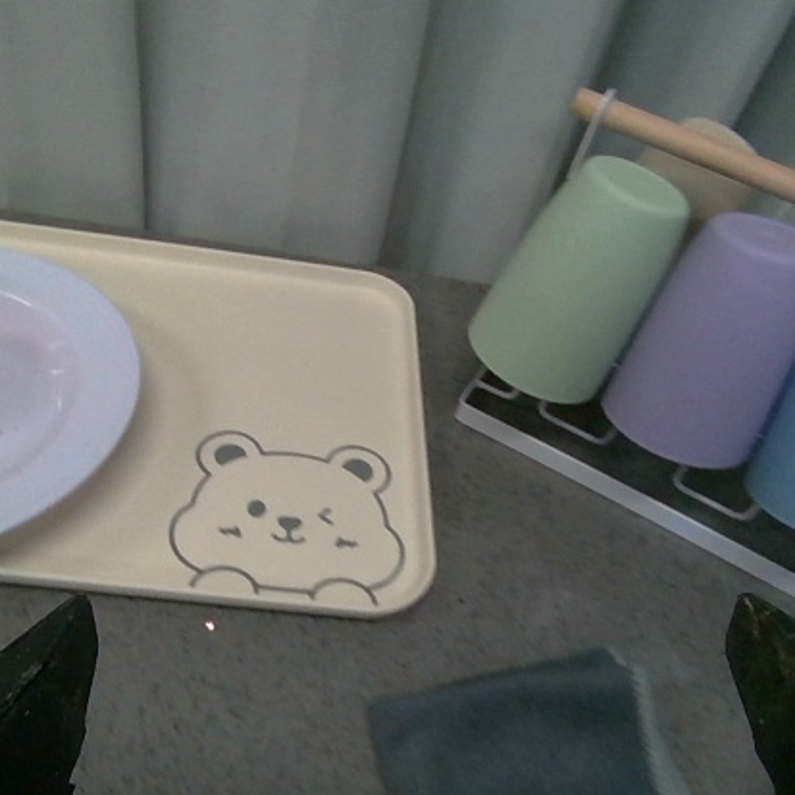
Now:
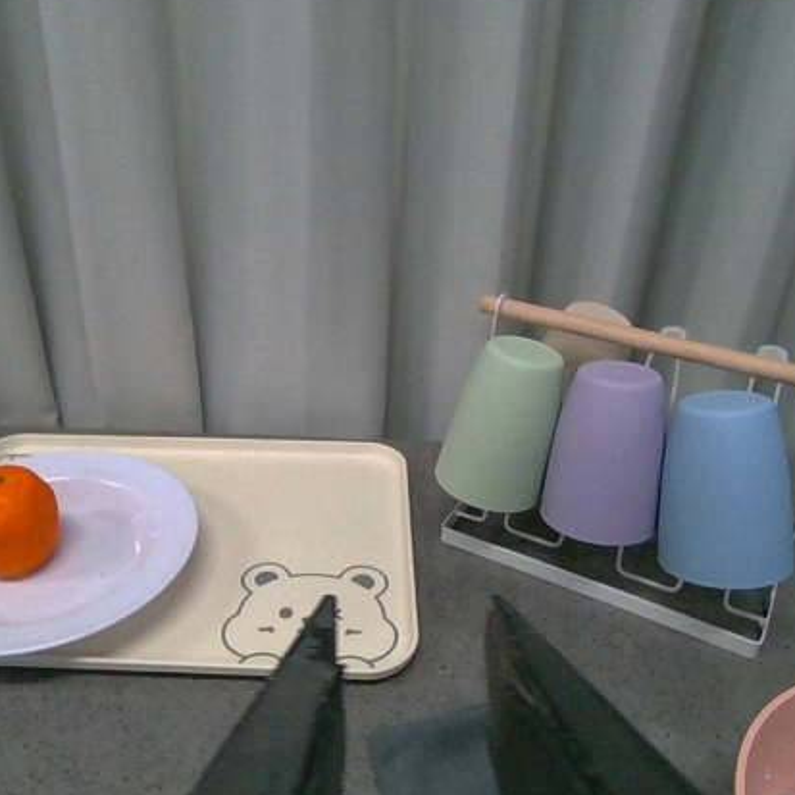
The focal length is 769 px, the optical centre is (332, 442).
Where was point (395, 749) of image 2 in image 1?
[409, 730]
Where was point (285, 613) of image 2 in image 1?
[256, 508]
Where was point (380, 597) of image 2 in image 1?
[380, 495]
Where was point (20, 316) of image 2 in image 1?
out of view
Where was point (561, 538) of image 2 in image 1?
[611, 435]
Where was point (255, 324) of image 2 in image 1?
[230, 86]
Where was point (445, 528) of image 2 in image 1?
[464, 403]
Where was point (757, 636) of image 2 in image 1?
out of view
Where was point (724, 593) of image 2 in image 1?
out of view
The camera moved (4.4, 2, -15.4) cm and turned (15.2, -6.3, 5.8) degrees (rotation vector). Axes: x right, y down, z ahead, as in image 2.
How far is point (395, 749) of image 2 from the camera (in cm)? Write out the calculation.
Match in image 1: (409, 730)
Lens distortion: small
Without the rotation = (409, 730) rotated by (-15.2, 6.3, -5.8) degrees = (561, 988)
Parallax in y = 988 - 749 = 239 px
Pixels from centre = 988 - 442 = 546 px
Depth = (focal length * move down - pixels from centre * move ahead) / parallax = (769 * 2 - 546 * (-15.4)) / 239 = (1538 - (-8408.4)) / 239 = 9946.4 / 239 = 41.6 cm
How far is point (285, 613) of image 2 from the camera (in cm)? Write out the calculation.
Match in image 1: (256, 508)
Lens distortion: small
Without the rotation = (256, 508) rotated by (-15.2, 6.3, -5.8) degrees = (357, 726)
Parallax in y = 726 - 613 = 113 px
Pixels from centre = 726 - 442 = 284 px
Depth = (focal length * move down - pixels from centre * move ahead) / parallax = (769 * 2 - 284 * (-15.4)) / 113 = (1538 - (-4373.6)) / 113 = 5911.6 / 113 = 52.3 cm
